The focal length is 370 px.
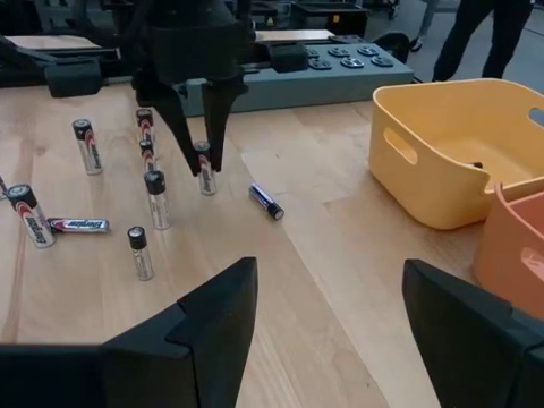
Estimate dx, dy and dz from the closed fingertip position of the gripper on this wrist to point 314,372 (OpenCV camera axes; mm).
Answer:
(7, 80, 107)

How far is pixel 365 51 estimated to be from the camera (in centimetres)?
53.8

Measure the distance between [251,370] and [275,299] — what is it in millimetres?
51

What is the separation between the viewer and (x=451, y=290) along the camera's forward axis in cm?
7.9

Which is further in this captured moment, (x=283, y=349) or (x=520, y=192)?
(x=520, y=192)

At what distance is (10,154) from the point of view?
0.355 metres

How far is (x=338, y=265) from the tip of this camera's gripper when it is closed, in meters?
0.175

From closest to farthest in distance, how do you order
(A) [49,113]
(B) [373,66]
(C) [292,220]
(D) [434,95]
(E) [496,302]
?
1. (E) [496,302]
2. (C) [292,220]
3. (D) [434,95]
4. (A) [49,113]
5. (B) [373,66]

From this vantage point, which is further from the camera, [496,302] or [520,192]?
[520,192]

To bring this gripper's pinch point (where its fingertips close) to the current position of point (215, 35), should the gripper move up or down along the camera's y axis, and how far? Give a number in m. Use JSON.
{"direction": "up", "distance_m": 0.113}

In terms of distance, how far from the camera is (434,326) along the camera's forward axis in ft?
0.274

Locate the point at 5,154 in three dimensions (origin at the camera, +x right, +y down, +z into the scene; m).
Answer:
(-0.246, -0.045, 0.355)

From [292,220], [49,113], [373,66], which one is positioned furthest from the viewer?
[373,66]

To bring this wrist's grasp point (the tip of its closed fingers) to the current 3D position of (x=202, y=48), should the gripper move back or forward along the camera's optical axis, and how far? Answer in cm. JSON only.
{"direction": "forward", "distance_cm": 10.2}

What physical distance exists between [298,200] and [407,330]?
0.145 metres

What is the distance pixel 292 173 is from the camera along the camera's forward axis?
36.4 centimetres

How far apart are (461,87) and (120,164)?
361 mm

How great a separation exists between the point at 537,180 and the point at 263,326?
25.3 cm

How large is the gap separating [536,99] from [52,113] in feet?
1.703

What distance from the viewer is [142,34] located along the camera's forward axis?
218 millimetres

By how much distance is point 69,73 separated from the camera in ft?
0.779

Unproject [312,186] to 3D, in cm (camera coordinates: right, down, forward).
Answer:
(3.9, -1.7, 35.0)

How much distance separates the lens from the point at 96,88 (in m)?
0.249

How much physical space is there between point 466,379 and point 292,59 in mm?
251

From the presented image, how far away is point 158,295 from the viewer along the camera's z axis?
25.0 centimetres

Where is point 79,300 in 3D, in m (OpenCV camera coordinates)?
(-0.122, 0.062, 0.243)

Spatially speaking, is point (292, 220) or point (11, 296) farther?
point (292, 220)
